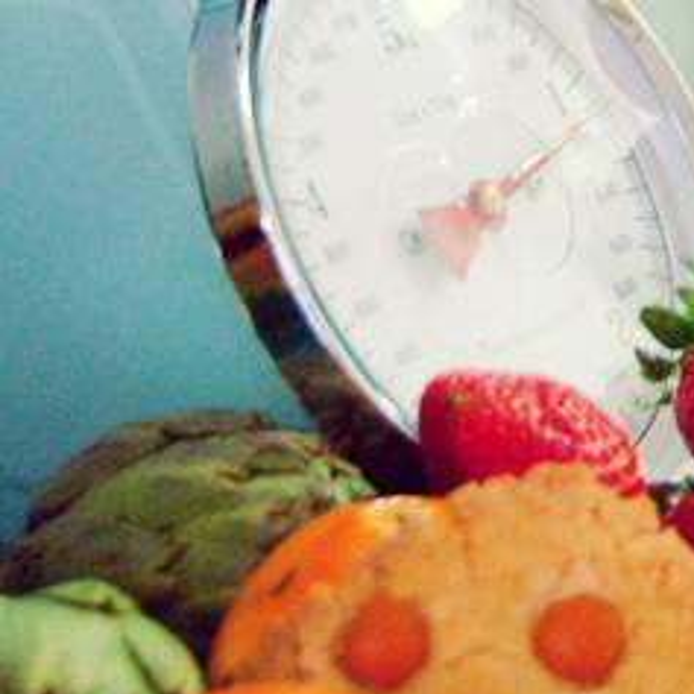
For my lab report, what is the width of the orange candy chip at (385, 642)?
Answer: 1.6 cm
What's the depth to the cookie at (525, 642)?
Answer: 55.9 cm
